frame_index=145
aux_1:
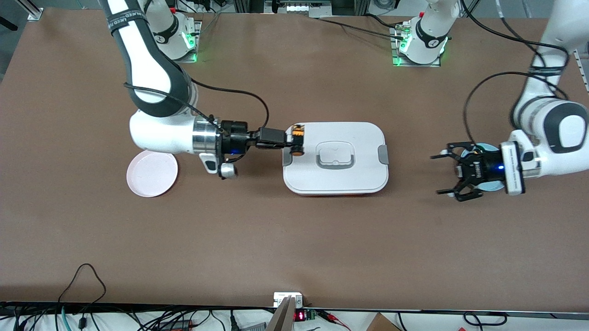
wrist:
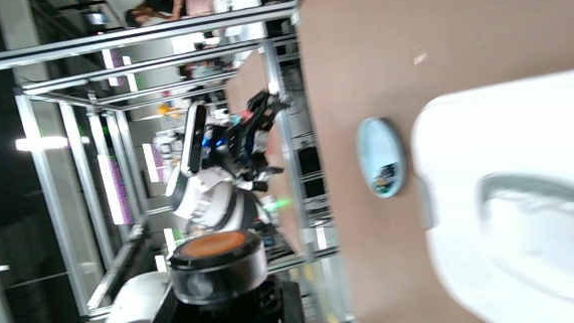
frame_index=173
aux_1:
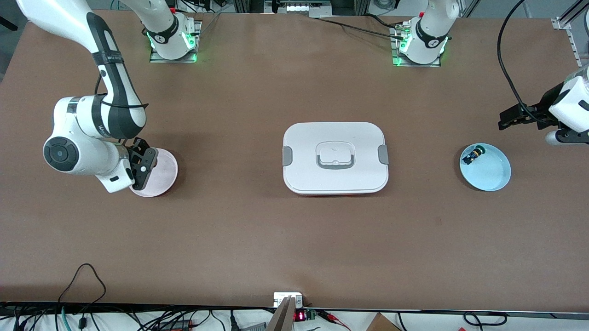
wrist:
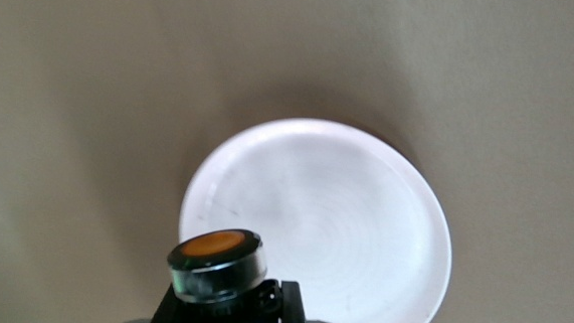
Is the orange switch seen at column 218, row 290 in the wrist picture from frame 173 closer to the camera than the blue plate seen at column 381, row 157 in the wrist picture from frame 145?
Yep.
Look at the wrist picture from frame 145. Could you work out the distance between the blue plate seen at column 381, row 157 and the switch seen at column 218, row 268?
80.8 cm.
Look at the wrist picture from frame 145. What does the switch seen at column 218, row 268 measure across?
3.3 cm.
